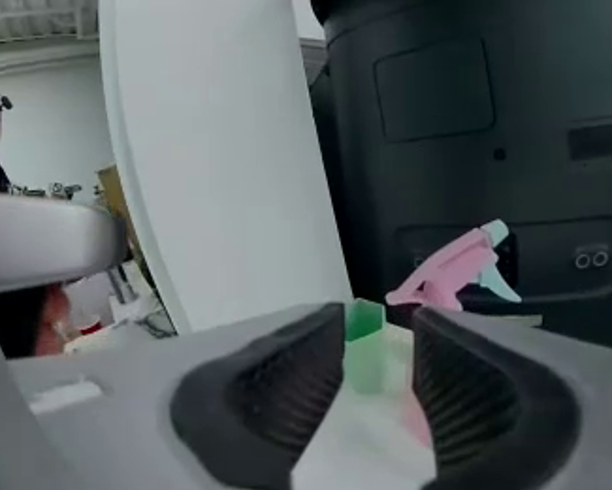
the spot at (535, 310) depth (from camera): 337 mm
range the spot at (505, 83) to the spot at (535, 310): 323 mm
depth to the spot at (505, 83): 245 mm
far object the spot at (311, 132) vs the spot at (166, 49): The spot at (311, 132)
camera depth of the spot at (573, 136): 226 mm
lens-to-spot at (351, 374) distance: 333 mm
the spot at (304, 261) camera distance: 419 mm
